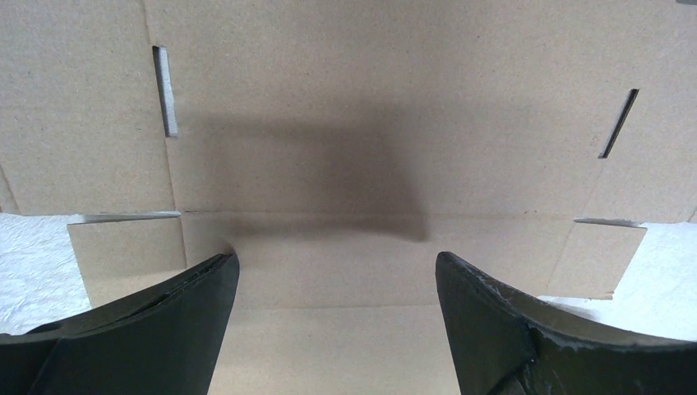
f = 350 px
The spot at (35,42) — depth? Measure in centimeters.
10.7 cm
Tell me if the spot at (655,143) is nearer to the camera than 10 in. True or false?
true
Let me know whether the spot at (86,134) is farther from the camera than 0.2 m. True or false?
false
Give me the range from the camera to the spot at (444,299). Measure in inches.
5.3 in
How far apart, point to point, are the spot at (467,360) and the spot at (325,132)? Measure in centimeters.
9.1 cm
